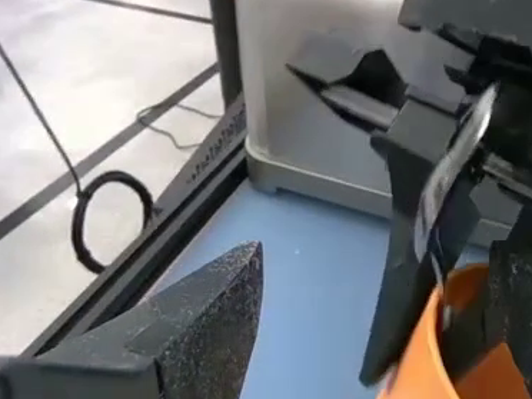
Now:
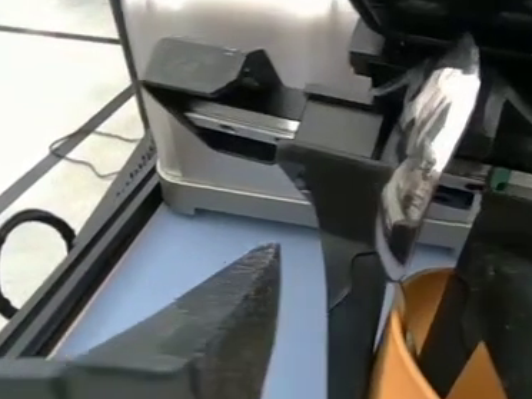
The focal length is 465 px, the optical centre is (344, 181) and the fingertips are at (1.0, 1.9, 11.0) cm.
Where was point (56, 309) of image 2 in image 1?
[144, 267]
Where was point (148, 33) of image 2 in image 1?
[257, 14]
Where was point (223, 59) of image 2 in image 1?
[347, 55]
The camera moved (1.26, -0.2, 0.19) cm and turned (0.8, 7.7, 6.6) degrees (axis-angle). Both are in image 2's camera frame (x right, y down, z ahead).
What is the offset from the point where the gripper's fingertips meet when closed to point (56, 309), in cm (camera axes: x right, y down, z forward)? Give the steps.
In image 1: (144, 267)
Lens distortion: small, but the parallax is too slight for a reliable depth
Depth by eye ≈ 25.7 cm
Right of the camera ≈ -16.1 cm
Down from the camera ≈ 7.2 cm
Offset = (right, down, depth) − fingertips = (-16.1, 7.2, 25.7) − (1.0, 1.9, 11.0) = (-17.1, 5.3, 14.7) cm
Is that point where the fingertips would close? no
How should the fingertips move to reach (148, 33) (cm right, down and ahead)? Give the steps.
In image 1: (257, 14)
Lens distortion: small
Without the rotation = (257, 14) rotated by (-0.8, -7.7, -6.6) degrees = (172, 30)
Shift in x = 172 − 148 = 24 px
Pixels from centre = 172 − 344 = -172 px
Depth = (focal length × move right − pixels from centre × move ahead) / shift = (465 × 1.26 − (-172) × 0.19) / 24 = (585.9 − (-32.68)) / 24 = 618.58 / 24 = 25.8 cm
Right of the camera ≈ -11.0 cm
Down from the camera ≈ -8.3 cm
Offset = (right, down, depth) − fingertips = (-11.0, -8.3, 25.8) − (1.0, 1.9, 11.0) = (-12.0, -10.2, 14.8) cm
Is that point where the fingertips would close? no
